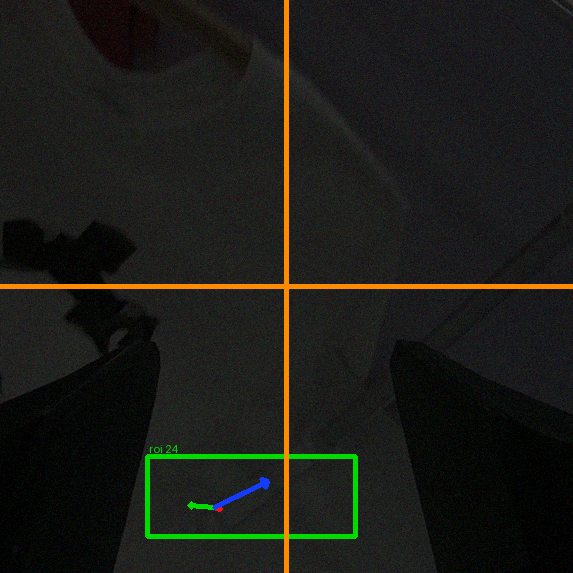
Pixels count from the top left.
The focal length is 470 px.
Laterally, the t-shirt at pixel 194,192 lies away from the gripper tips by 5 centimeters to the left.
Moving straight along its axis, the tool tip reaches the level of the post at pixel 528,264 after 17 centimeters.
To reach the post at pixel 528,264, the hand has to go right.
